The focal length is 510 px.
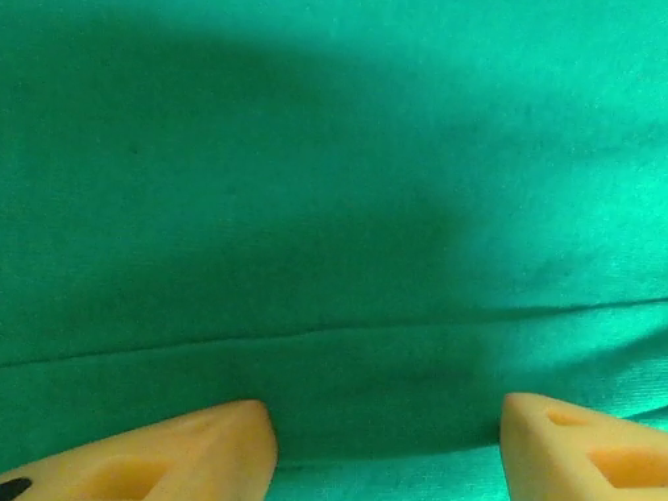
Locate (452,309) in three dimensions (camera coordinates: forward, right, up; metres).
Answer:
(0.092, 0.022, -0.011)

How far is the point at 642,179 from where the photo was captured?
0.09 metres

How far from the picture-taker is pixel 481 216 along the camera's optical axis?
0.09 metres

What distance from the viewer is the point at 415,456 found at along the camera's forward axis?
0.10m

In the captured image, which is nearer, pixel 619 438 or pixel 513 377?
pixel 619 438

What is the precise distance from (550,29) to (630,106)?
21 millimetres

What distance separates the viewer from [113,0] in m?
0.08

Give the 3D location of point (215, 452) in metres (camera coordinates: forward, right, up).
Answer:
(0.076, -0.017, -0.029)

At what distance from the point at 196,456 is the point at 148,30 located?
0.209ft

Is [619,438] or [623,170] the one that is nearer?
[619,438]

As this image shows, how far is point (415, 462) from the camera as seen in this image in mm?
99

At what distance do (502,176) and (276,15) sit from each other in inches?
1.90

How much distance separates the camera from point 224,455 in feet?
0.26

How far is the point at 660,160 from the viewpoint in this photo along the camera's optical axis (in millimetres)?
93

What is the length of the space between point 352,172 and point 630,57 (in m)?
0.06

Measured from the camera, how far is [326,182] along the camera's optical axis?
0.09m

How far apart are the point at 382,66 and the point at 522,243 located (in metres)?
0.04

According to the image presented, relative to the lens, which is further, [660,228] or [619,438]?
[660,228]

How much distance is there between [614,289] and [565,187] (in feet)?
0.07

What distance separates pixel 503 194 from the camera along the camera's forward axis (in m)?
0.09

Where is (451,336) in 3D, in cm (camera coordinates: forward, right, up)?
(9.3, 2.1, -1.6)
